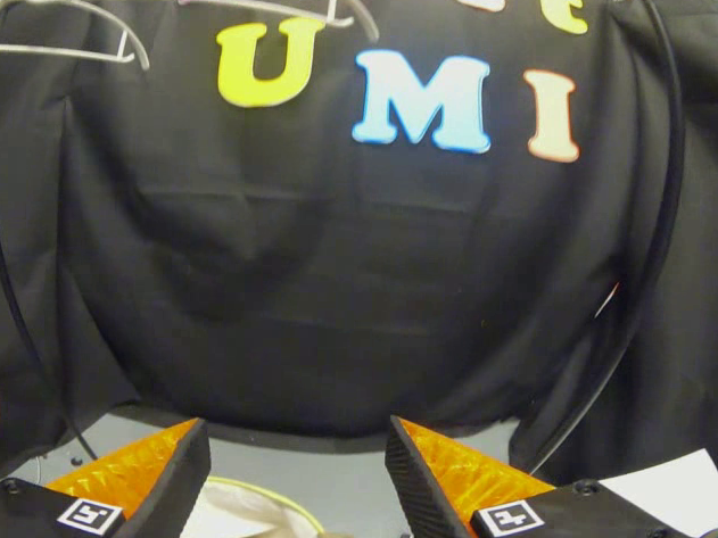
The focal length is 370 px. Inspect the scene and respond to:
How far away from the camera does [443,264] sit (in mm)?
919

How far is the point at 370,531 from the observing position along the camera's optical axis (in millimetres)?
763

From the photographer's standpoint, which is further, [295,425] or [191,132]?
[295,425]

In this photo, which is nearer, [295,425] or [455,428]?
[295,425]

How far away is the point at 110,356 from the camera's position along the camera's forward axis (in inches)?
36.67

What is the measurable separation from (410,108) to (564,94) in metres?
0.469

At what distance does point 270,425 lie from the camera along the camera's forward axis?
3.367 ft

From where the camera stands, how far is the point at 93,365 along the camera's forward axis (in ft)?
2.956

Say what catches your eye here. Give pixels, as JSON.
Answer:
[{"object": "white sheet", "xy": [668, 494]}]

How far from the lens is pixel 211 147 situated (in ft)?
2.688

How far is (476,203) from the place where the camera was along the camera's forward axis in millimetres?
879

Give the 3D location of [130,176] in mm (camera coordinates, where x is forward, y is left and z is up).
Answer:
(815, 608, 291)

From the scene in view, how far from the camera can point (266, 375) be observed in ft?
3.181

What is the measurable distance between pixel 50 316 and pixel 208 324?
50.5 centimetres

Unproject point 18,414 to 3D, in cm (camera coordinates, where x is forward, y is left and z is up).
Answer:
(59.3, 92.1, -47.1)

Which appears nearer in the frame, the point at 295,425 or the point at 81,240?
the point at 81,240

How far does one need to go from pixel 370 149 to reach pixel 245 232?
388 millimetres

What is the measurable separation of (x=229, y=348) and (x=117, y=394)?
49.1cm
